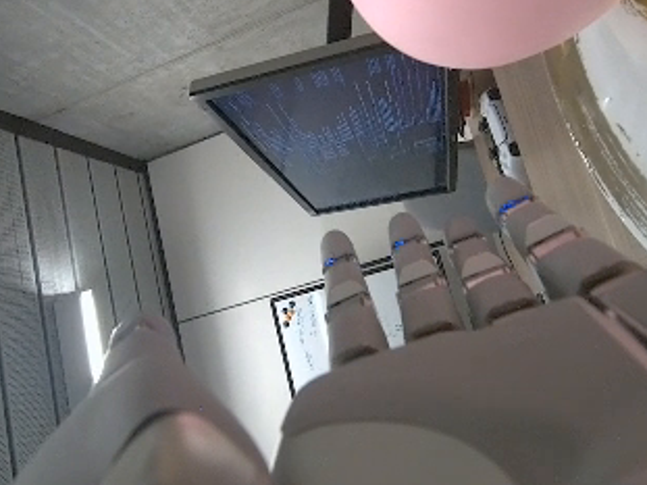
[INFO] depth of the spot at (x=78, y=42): 1.54 m
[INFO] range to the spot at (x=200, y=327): 2.55 m
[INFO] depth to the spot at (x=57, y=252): 1.92 m
